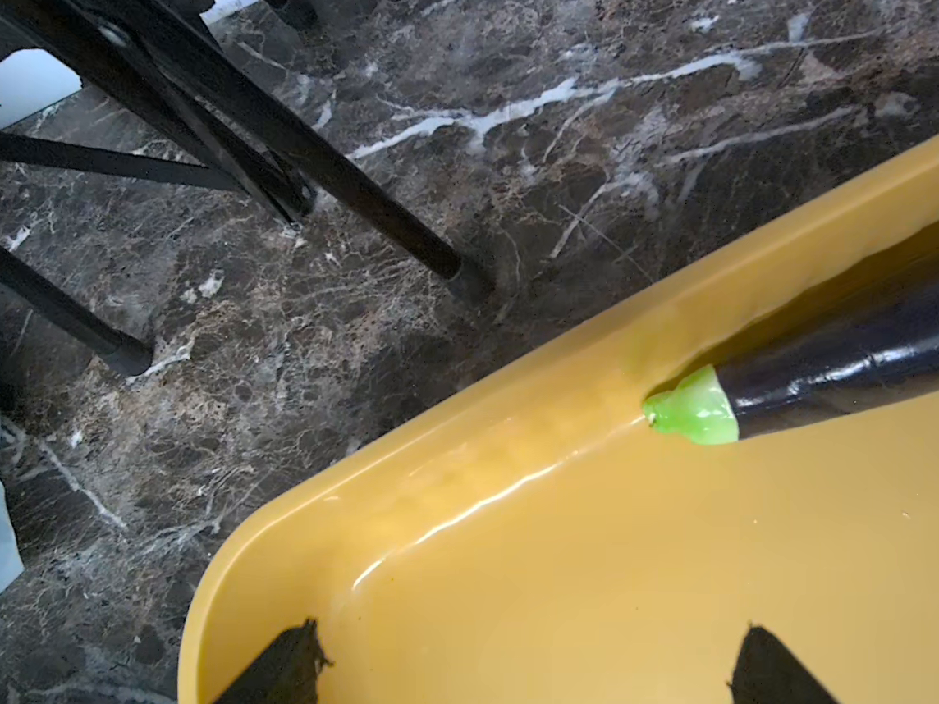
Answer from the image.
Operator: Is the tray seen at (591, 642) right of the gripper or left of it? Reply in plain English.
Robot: Relative to my fingers, the tray seen at (591, 642) is on my right.
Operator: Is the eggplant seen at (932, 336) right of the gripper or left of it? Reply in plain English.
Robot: Relative to my fingers, the eggplant seen at (932, 336) is on my right.
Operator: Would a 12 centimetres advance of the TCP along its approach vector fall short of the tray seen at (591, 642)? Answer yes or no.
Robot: no
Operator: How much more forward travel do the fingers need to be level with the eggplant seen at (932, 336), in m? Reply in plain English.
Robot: The eggplant seen at (932, 336) lies ahead of the gripper tips, along the gripper axis, by 0.103 metres.
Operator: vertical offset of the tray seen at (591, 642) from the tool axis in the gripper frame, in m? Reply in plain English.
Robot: The TCP, moving up or down in the gripper's own frame to center on the tray seen at (591, 642), needs to go 0.111 metres down.
